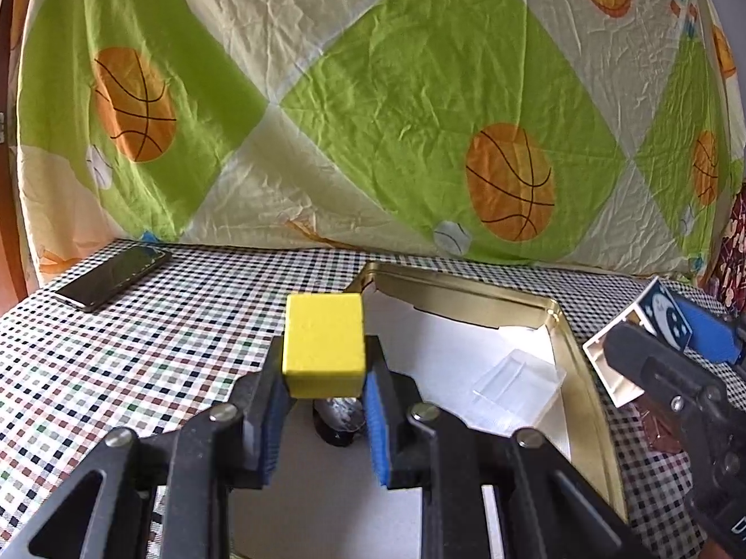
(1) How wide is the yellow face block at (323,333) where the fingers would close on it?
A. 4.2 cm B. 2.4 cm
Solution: B
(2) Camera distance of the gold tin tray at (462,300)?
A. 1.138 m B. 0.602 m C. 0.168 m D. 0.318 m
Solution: D
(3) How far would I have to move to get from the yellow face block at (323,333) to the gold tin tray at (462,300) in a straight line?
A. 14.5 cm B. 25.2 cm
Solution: B
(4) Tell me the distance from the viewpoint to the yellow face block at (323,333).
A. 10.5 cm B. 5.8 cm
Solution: A
